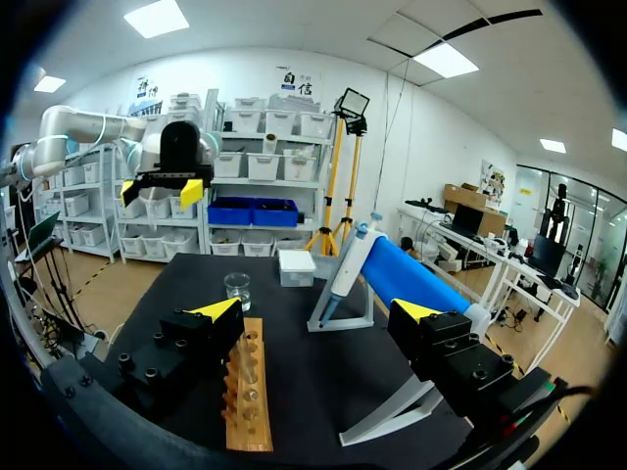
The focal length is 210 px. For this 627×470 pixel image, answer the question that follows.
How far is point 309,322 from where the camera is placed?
0.446m

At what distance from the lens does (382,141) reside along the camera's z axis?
2.418 m

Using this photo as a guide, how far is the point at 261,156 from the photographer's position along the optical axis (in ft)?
5.273

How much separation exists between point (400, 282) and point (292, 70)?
2.596 metres

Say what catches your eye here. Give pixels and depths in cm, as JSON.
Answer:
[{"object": "rack", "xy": [247, 388], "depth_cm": 20.6}]

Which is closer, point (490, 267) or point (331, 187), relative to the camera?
point (331, 187)

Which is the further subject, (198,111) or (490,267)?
(490,267)

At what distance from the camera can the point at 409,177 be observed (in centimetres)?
268.3

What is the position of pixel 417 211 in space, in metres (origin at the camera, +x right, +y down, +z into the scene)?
(1.165, -0.199, 2.208)

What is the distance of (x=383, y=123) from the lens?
235.4 centimetres

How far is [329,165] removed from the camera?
6.035 ft

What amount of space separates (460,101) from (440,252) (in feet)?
8.073

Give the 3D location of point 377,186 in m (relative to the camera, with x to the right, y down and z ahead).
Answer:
(0.778, -0.553, 2.577)

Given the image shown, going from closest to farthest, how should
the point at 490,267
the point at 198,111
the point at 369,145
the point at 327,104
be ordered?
the point at 198,111 < the point at 327,104 < the point at 369,145 < the point at 490,267

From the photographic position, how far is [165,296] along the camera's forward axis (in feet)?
1.463

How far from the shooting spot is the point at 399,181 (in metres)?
2.663

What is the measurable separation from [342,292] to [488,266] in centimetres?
382.8

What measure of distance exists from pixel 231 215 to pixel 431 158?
2841 mm
